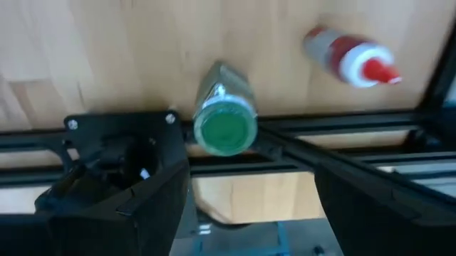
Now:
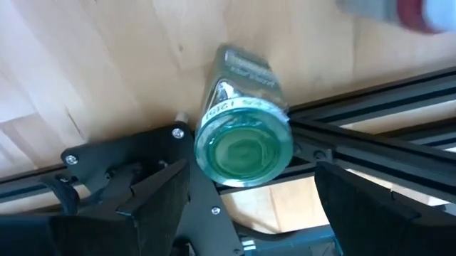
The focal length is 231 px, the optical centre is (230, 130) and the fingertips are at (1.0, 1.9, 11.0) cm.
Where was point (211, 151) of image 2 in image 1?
[205, 127]
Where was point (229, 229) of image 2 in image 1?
[192, 213]
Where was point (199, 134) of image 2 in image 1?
[198, 114]
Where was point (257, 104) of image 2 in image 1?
[239, 102]
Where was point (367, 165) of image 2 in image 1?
[309, 164]
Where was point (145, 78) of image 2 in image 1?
[153, 71]
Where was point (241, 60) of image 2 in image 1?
[231, 73]
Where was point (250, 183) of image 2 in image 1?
[225, 153]
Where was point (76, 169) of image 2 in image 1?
[74, 134]
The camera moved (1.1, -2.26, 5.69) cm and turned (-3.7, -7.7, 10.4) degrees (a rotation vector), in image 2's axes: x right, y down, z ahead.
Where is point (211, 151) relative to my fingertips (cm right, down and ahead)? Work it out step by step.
In image 1: (205, 127)
Lens distortion: small
Without the rotation = (205, 127) rotated by (3.7, 7.7, -10.4) degrees = (234, 114)
Parallax in y = 114 − 151 = -37 px
Pixels from centre = 114 − 130 = -16 px
Depth = (focal length × move down − pixels from centre × move ahead) / parallax = (231 × (-2.26) − (-16) × 5.69) / (-37) = (-522.06 − (-91.04)) / (-37) = -431.02 / (-37) = 11.6 cm
Right of the camera = (x − centre x) × depth / focal length = (211 − 230) × 11.6 / 231 = -1.0 cm
Down from the camera = (y − centre y) × depth / focal length = (151 − 130) × 11.6 / 231 = 1.1 cm
From the fingertips = (right, down, depth) − fingertips = (-1.0, 1.1, 11.6) − (1.0, 1.9, 11.0) = (-2.0, -0.8, 0.6) cm
Would the fingertips close on that exact spot? maybe
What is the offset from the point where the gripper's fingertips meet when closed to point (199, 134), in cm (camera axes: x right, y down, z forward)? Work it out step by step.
In image 1: (198, 114)
Lens distortion: small
Without the rotation = (198, 114) rotated by (3.7, 7.7, -10.4) degrees = (225, 102)
Parallax in y = 102 − 134 = -32 px
Pixels from centre = 102 − 130 = -28 px
Depth = (focal length × move down − pixels from centre × move ahead) / parallax = (231 × (-2.26) − (-28) × 5.69) / (-32) = (-522.06 − (-159.32)) / (-32) = -362.74 / (-32) = 11.3 cm
Right of the camera = (x − centre x) × depth / focal length = (199 − 230) × 11.3 / 231 = -1.5 cm
Down from the camera = (y − centre y) × depth / focal length = (134 − 130) × 11.3 / 231 = 0.2 cm
From the fingertips = (right, down, depth) − fingertips = (-1.5, 0.2, 11.3) − (1.0, 1.9, 11.0) = (-2.5, -1.7, 0.3) cm
Would the fingertips close on that exact spot? maybe
